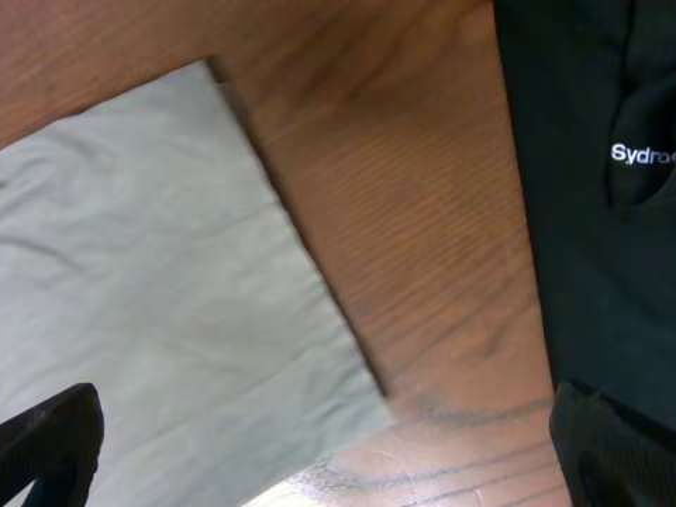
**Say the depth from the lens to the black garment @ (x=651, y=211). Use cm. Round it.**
27 cm

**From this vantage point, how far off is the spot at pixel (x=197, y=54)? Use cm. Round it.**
29 cm

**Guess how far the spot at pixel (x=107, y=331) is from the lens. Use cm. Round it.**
29 cm

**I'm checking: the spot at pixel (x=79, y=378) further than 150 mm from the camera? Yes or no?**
Yes

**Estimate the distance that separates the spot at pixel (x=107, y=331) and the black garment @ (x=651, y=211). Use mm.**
340 mm

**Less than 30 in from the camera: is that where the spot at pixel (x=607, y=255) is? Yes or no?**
Yes

